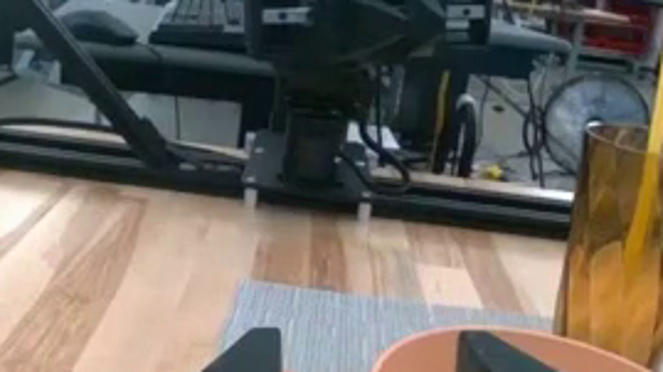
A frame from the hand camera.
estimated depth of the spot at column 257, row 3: 570 millimeters.
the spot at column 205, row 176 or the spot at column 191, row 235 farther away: The spot at column 205, row 176.
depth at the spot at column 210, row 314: 493 millimeters.
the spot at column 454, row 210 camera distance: 730 millimeters.
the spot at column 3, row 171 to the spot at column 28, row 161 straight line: 23 millimeters.
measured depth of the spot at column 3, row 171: 681 millimeters.
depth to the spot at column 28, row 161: 694 millimeters.
